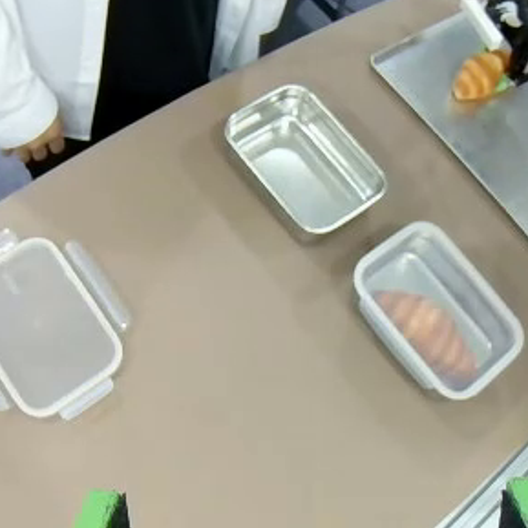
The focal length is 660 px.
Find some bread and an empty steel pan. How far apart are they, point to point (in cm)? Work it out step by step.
Bread: pixel (479, 75), depth ~ 86.7 cm
Empty steel pan: pixel (302, 161), depth ~ 80.8 cm
Difference across the image ~ 28.6 cm
Depth difference = 86.7 - 80.8 = 5.9 cm
Straight-line distance = sqrt(difference across the image**2 + depth difference**2) = sqrt(28.6**2 + 5.9**2) = 29.2 cm
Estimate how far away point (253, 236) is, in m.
0.765
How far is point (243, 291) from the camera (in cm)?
74.1
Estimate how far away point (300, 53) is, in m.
0.867
